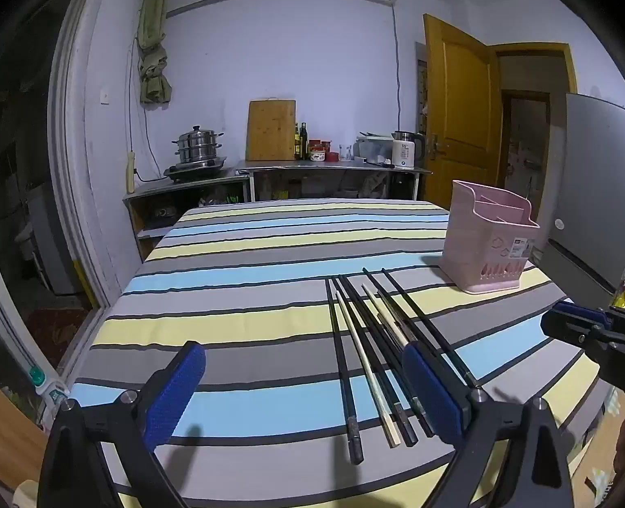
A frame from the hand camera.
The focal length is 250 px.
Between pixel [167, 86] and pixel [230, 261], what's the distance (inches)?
Around 66.9 in.
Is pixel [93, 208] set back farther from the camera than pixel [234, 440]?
Yes
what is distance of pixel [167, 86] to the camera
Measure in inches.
Close to 48.1 in.
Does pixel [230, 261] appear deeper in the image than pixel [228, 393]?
Yes
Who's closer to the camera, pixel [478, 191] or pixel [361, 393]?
Closer: pixel [361, 393]
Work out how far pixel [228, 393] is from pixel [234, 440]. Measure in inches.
I get 1.8 in.
